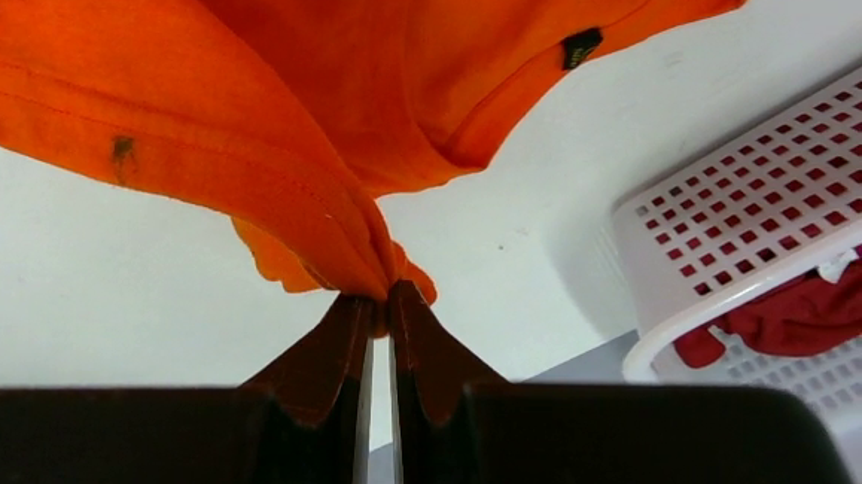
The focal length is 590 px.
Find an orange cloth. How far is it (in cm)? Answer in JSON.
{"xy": [274, 36], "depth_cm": 24.0}
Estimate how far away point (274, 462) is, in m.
0.04
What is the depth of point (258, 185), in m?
0.14
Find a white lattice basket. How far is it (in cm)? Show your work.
Pixel: (764, 210)
Opposite edges: (620, 249), (847, 249)
Apparent span = 847 − 620 = 227 px
True span ≈ 10.7 cm
Distance = focal length × true span / apparent span = 590 × 10.7 / 227 = 27.8 cm
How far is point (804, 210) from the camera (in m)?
0.27
